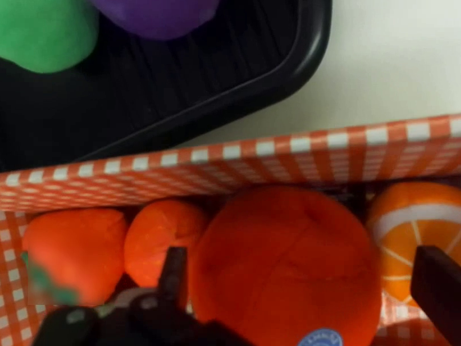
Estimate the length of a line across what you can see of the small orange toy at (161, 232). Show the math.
Actual size ≈ 4.5 cm
Endpoints: (126, 272), (189, 202)
Size in the image = √((189 − 126)² + (272 − 202)²) = 94 px
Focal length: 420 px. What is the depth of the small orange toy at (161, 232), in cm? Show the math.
Distance from the camera = focal length × actual size / size in the image = 420 × 4.5 / 94 = 20.1 cm
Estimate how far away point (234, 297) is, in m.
0.157
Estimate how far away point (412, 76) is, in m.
0.199
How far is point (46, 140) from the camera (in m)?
0.266
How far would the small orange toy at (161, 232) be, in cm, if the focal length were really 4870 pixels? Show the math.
Distance from the camera = focal length × actual size / size in the image = 4870 × 4.5 / 94 = 233.1 cm
